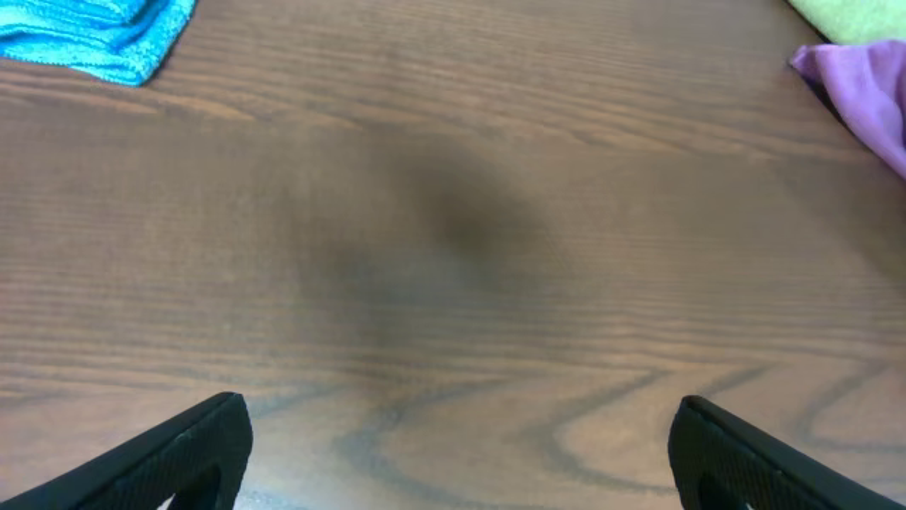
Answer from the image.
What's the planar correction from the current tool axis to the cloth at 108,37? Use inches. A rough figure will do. left: 9; up: 3
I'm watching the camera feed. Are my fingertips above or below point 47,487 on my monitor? above
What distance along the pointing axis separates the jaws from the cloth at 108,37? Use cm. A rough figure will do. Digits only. 25
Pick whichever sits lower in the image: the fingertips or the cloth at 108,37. the fingertips
